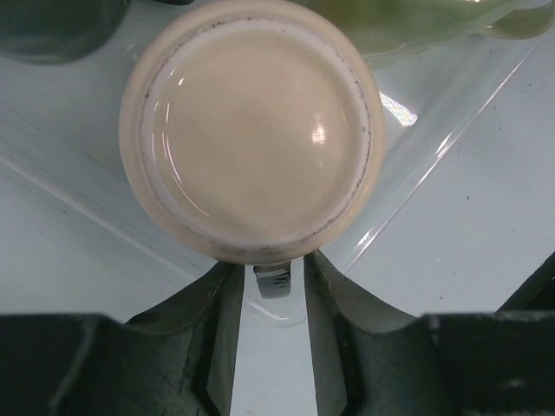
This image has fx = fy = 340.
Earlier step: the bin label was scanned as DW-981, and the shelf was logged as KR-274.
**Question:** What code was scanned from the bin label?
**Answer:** The bin label was scanned as DW-981.

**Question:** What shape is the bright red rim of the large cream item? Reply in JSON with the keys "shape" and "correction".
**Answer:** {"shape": "round", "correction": "The rim is not bright red; it is a cream or beige colour."}

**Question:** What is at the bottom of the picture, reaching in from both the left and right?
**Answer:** Two dark gripper fingers

**Question:** Do you know how far the fingertips are from the cream ceramic mug seen at (x=251, y=130)? Report lengths in centimeters.
**Answer:** ~6.2 centimetres.

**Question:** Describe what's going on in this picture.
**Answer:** A dark two-fingered gripper is positioned at the edge of a round, glossy cream item, with a small grey piece between its fingertips. Part of a green item and a dark rounded item show along the top, and a pale, shiny container lies beneath on a light surface.

